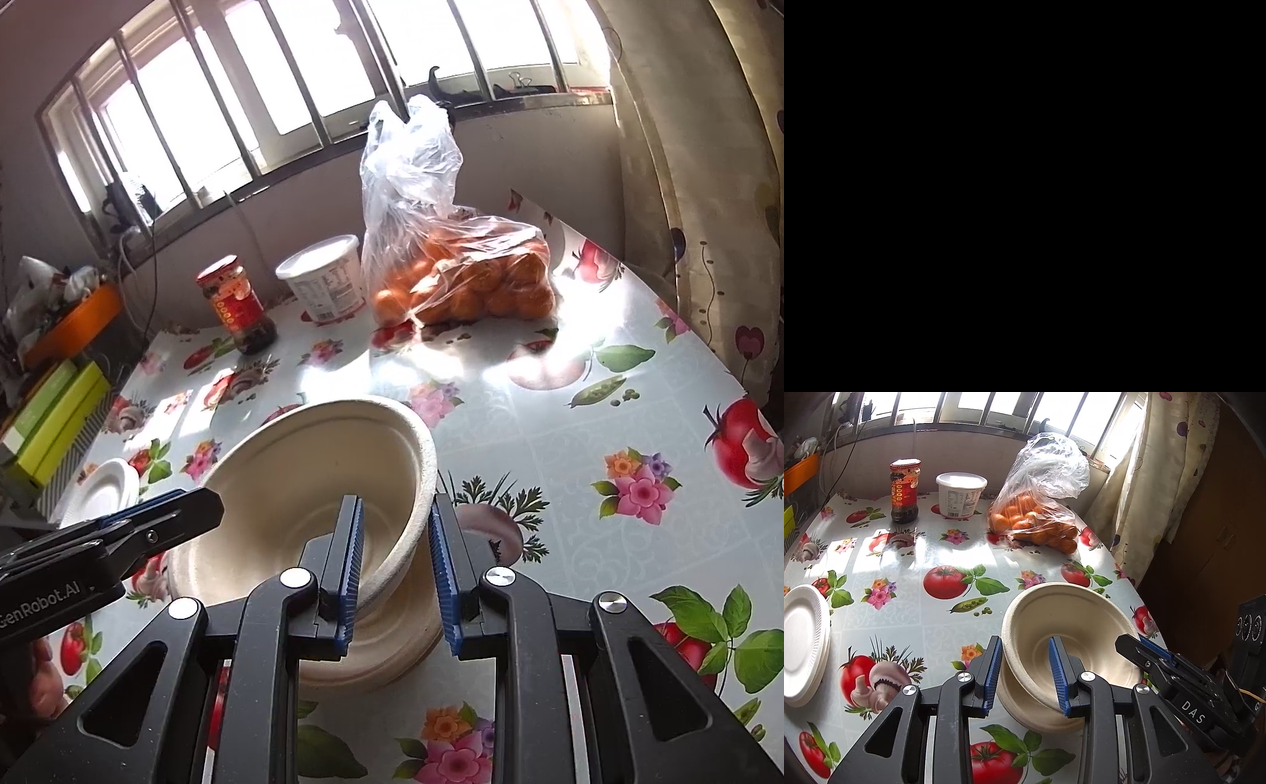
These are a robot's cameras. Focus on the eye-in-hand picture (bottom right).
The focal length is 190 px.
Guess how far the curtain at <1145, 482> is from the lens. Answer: Approx. 381 mm
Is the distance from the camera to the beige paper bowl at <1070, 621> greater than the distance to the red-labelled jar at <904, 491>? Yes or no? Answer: No
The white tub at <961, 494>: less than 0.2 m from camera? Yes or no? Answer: No
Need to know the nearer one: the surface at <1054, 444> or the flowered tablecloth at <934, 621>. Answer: The flowered tablecloth at <934, 621>
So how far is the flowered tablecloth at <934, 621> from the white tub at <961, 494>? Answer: Approx. 269 mm
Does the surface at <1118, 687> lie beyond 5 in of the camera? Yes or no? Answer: No
